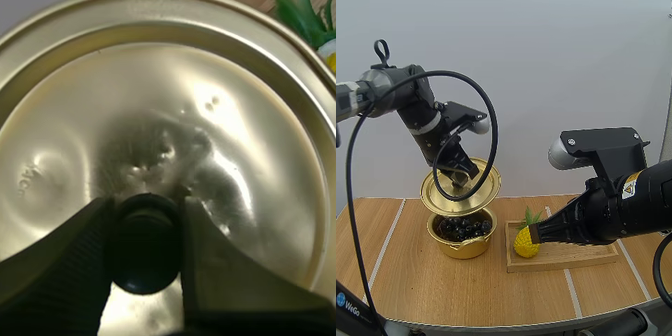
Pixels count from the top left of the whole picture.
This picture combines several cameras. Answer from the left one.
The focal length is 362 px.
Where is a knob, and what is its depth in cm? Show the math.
Location: (147, 239)
Edges: (143, 194), (143, 294)
Size in the image = 294 − 194 = 100 px
True size ≈ 3.2 cm
Distance = focal length × true size ÷ size in the image = 362 × 3.2 ÷ 100 = 11.6 cm
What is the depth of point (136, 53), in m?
0.136
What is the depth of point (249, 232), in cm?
13.8
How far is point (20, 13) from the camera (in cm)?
34.5
